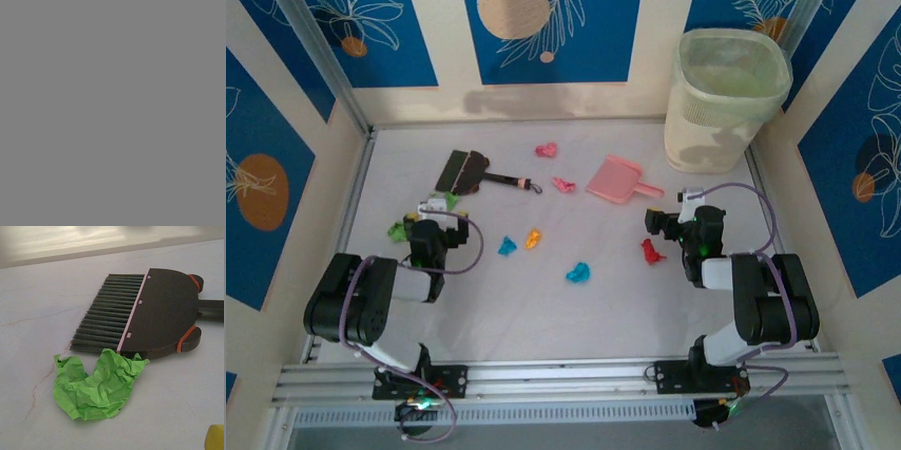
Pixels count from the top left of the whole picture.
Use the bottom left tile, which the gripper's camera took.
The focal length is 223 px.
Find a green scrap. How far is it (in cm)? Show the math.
Location: (98, 384)
Opposite edges: (53, 384), (132, 384)
Size in pixels = 132 − 53 = 79 px
True size ≈ 6.4 cm
Depth = focal length × true size / size in pixels = 223 × 6.4 / 79 = 18.1 cm
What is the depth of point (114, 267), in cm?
34.8
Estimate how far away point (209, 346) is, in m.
0.206
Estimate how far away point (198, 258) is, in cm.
32.2
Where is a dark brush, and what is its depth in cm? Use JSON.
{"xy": [152, 312], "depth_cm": 22.6}
